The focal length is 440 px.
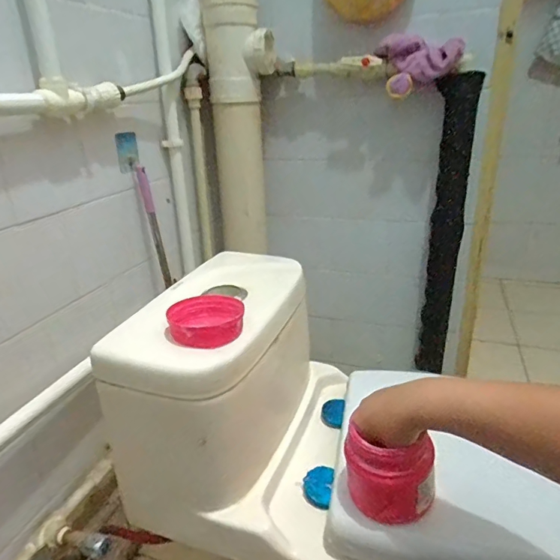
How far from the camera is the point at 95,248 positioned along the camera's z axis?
0.770 metres

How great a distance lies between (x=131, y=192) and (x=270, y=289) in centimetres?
37.0

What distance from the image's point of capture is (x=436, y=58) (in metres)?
0.891

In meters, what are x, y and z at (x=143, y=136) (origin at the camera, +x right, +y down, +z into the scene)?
(-0.283, -0.298, 0.907)

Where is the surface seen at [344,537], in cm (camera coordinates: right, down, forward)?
(7.6, 30.1, 51.0)

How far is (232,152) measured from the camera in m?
1.041

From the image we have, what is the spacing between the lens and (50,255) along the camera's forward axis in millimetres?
685

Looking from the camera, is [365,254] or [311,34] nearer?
[311,34]

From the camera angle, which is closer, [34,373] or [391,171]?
[34,373]

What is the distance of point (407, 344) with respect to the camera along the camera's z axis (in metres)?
1.244

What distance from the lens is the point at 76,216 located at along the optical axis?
2.383 feet

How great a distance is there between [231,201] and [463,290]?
2.130ft

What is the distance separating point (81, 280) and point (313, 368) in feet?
1.464

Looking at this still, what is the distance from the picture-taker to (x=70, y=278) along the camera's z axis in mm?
731

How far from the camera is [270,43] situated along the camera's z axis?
95.1cm

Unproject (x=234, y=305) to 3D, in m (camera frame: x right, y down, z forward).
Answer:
(-0.057, 0.032, 0.546)

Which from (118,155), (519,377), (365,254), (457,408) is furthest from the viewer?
(519,377)

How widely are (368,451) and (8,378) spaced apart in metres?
0.511

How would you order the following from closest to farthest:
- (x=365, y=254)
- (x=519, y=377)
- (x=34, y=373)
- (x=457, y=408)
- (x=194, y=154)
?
(x=457, y=408) → (x=34, y=373) → (x=194, y=154) → (x=365, y=254) → (x=519, y=377)

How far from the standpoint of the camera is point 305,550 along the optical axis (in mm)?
538

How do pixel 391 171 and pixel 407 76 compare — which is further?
pixel 391 171

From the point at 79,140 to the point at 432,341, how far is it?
3.231 ft

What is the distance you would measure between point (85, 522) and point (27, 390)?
312 millimetres
